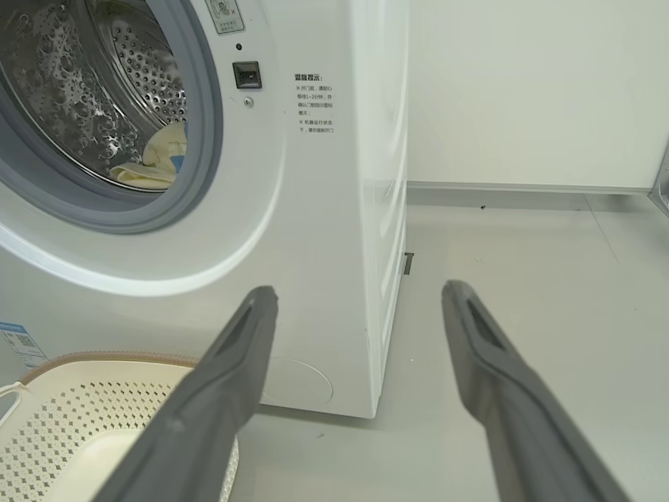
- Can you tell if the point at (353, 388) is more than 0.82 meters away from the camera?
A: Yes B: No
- B: No
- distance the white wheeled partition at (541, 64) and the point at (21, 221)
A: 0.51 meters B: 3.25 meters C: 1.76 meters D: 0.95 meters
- D: 0.95 meters
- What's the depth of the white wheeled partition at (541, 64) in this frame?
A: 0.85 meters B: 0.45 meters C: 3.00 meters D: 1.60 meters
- A: 0.85 meters
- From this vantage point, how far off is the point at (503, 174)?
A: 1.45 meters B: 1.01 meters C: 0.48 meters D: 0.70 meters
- B: 1.01 meters
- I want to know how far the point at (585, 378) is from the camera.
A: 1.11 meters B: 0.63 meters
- B: 0.63 meters
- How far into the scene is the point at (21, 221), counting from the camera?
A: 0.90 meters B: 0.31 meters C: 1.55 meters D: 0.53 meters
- D: 0.53 meters
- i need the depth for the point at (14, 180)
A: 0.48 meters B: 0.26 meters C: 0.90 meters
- A: 0.48 meters
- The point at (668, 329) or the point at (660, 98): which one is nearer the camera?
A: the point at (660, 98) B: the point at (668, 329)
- B: the point at (668, 329)
